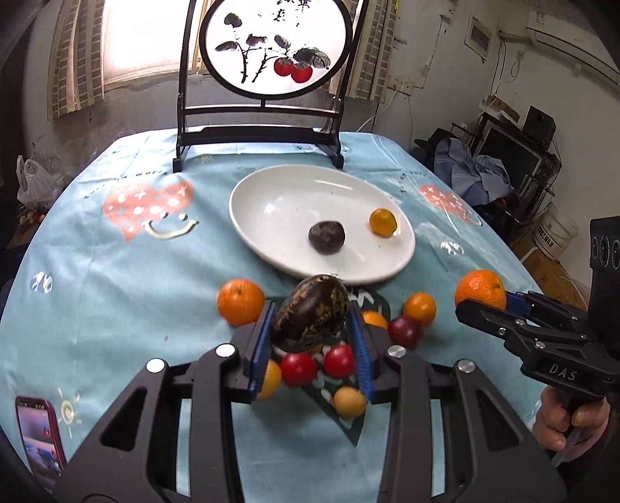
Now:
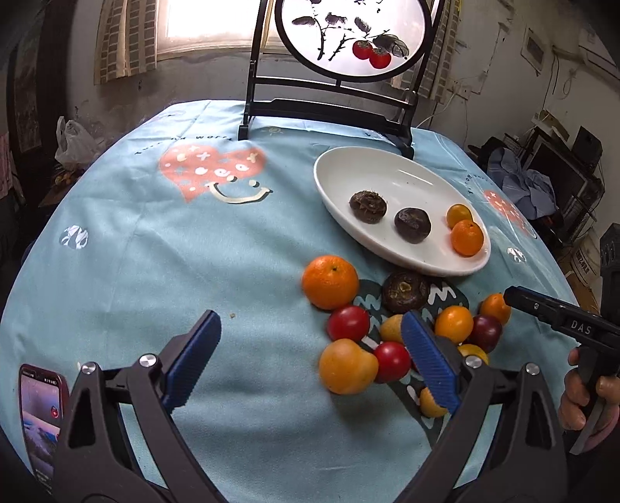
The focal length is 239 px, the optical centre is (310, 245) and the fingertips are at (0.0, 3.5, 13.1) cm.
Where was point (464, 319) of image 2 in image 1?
[378, 324]
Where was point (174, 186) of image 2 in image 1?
[117, 227]
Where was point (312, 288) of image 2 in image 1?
[223, 309]
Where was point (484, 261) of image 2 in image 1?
[406, 262]
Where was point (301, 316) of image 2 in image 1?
[221, 334]
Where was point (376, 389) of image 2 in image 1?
[289, 393]
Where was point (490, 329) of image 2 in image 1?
[408, 331]
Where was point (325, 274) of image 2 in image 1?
[231, 297]
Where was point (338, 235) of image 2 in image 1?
[251, 258]
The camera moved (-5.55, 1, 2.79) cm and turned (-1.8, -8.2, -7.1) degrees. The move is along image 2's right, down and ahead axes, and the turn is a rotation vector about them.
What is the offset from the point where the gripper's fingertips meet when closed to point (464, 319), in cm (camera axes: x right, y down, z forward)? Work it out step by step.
Match in image 1: (378, 324)
Lens distortion: too large to triangulate
Depth by eye ~ 16.7 cm
Right of the camera ~ 13.3 cm
Down from the camera ~ 6.4 cm
Offset = (right, down, depth) - fingertips = (13.3, 6.4, 16.7) - (0.0, 3.5, 13.1) = (13.3, 2.9, 3.6) cm
Between the fingers? no
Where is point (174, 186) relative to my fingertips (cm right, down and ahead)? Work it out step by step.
Match in image 1: (117, 227)
Lens distortion: too large to triangulate
Depth by eye ~ 25.2 cm
Right of the camera ~ -16.5 cm
Down from the camera ~ -7.3 cm
Offset = (right, down, depth) - fingertips = (-16.5, -7.3, 25.2) - (0.0, 3.5, 13.1) = (-16.5, -10.8, 12.1) cm
Between the fingers? no
